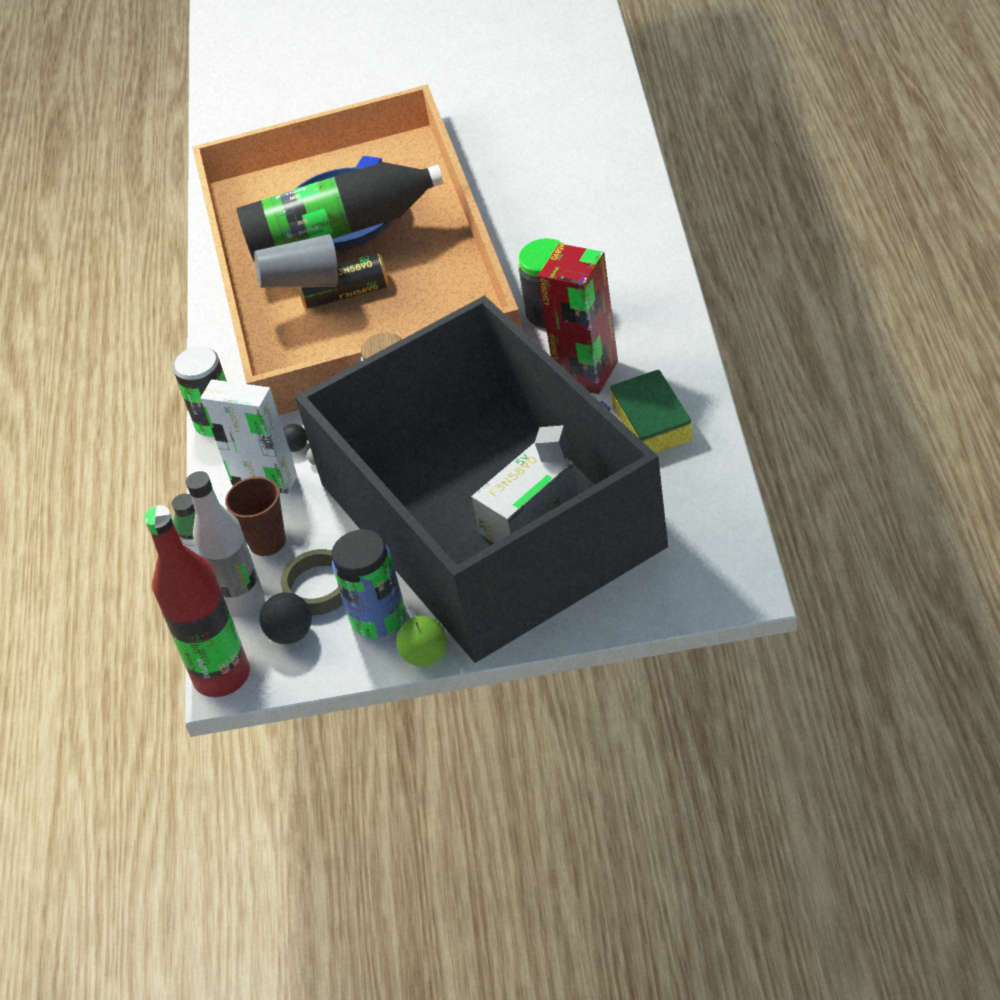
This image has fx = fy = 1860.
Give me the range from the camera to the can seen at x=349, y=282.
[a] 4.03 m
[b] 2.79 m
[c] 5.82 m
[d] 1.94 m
[b]
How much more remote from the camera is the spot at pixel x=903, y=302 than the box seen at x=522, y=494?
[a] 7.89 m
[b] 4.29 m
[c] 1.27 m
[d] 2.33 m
[c]
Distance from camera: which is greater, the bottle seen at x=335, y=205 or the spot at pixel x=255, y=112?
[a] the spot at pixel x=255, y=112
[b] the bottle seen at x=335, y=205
[a]
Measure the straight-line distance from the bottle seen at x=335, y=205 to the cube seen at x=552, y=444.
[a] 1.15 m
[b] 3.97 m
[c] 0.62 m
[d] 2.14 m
[c]
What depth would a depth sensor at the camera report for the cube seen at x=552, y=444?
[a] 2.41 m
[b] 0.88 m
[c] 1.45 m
[a]
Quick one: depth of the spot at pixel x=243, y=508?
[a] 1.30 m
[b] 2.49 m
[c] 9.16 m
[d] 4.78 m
[b]
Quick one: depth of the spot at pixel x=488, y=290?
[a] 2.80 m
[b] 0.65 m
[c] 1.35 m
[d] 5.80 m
[a]
